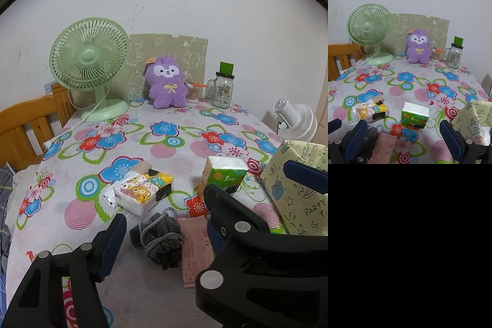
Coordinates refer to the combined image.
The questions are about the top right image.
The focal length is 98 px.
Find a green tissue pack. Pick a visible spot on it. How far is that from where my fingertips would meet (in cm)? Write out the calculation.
Where the fingertips would meet: at (404, 121), depth ≈ 12.9 cm
Green tissue pack: at (415, 117), depth ≈ 18.1 cm
Ahead = object depth - fingertip depth = 18.1 - 12.9 = 5.2 cm
Right of the fingertips ≈ 2.1 cm
Down from the fingertips ≈ 0.7 cm
Distance = √(ahead² + right² + down²) = √(5.2² + 2.1² + 0.7²) = 5.7 cm
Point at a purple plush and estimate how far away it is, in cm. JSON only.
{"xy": [418, 47], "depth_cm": 47.8}
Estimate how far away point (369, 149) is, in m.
0.102
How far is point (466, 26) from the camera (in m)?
0.432
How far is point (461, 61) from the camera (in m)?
0.605
